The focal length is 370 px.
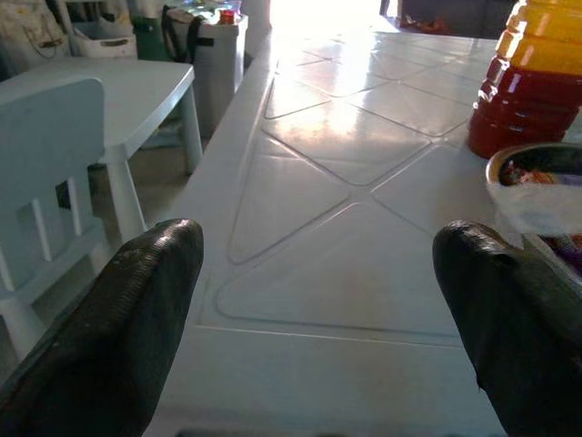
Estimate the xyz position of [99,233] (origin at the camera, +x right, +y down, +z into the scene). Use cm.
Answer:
(-46.5, 3.5, 88.0)

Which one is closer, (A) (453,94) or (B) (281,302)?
(B) (281,302)

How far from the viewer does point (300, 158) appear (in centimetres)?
25.2

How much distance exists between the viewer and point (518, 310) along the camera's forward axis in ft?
0.214

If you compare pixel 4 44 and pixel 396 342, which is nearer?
pixel 396 342

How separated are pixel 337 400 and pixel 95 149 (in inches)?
32.00

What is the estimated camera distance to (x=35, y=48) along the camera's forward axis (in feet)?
4.059

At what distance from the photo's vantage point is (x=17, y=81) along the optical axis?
106.6 cm

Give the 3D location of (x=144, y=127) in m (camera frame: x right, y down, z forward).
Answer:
(-0.374, -0.226, 0.918)

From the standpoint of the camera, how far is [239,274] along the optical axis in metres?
0.158

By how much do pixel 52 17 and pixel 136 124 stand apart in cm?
74.3

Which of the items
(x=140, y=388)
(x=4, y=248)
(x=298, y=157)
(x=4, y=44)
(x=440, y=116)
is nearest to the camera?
(x=140, y=388)

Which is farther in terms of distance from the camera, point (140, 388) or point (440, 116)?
point (440, 116)

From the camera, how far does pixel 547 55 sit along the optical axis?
0.778ft

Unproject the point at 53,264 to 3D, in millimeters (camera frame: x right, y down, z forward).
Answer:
(-494, 94, 754)

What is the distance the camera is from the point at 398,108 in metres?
0.360

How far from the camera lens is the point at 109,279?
66mm

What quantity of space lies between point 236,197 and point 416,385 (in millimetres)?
130

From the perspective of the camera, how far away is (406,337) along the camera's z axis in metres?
0.138

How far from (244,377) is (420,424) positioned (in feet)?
0.187

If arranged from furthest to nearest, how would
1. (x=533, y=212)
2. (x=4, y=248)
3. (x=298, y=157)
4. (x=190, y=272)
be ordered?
(x=4, y=248), (x=298, y=157), (x=533, y=212), (x=190, y=272)
